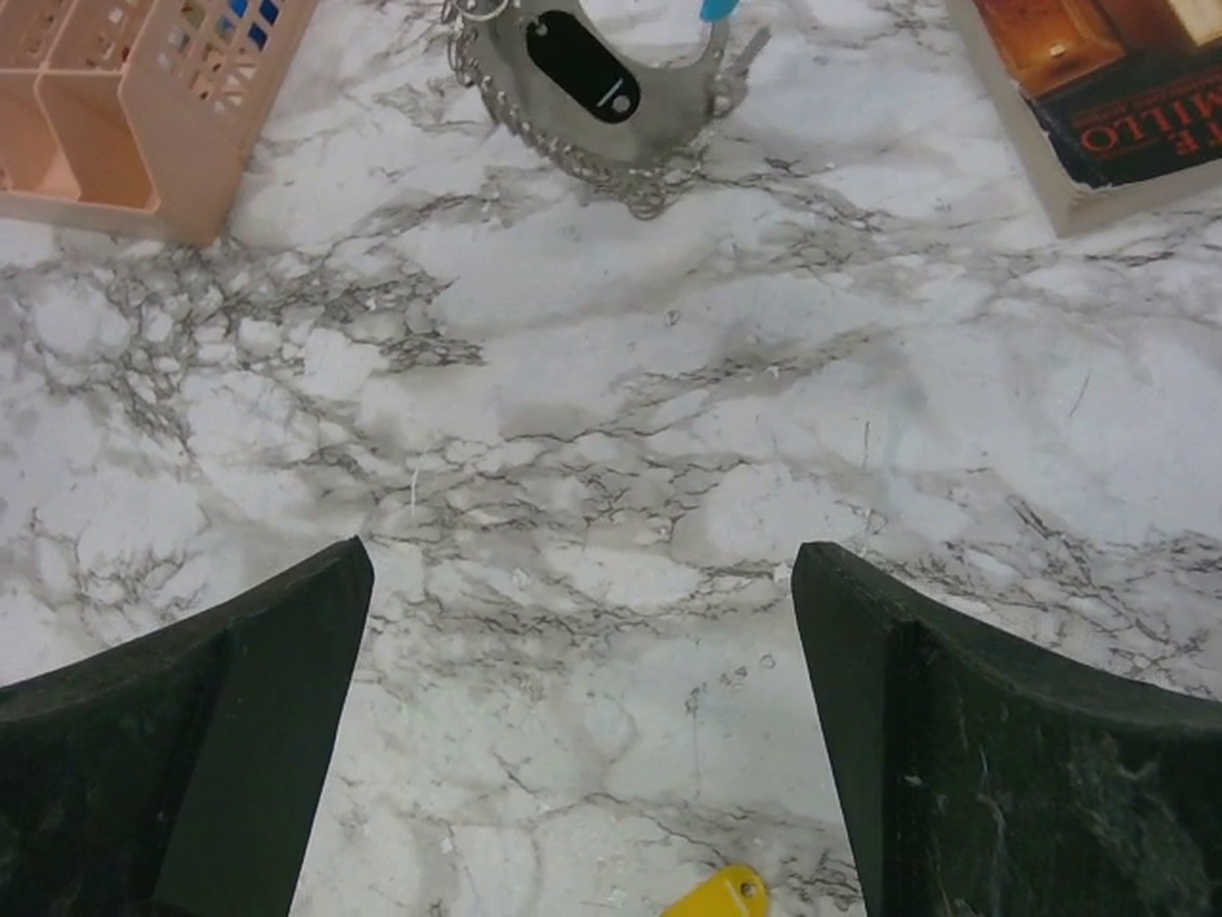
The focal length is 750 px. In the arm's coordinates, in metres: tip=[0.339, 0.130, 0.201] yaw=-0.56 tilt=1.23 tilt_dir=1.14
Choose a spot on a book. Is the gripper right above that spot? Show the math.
Book: at (1104, 86)
Going straight down, the gripper lands at: (749, 638)
Gap right in the image: about 0.167 m
Gap up in the image: about 0.211 m
Image right, in the arm's axes = (cos(yaw), sin(yaw)) = (cos(-0.56), sin(-0.56)) = (0.847, -0.531)
Image up, in the arm's axes = (-sin(yaw), cos(yaw)) = (0.531, 0.847)
Move = gap right * image right + gap up * image up = 0.167 * (0.847, -0.531) + 0.211 * (0.531, 0.847) = (0.253, 0.090) m
New position = tip + move = (0.339, 0.130) + (0.253, 0.090) = (0.592, 0.220) m
Distance to move = sqrt(0.253^2 + 0.090^2) = 0.269 m
Lined up (within 0.02 m)? 0.269 >= 0.02, so no
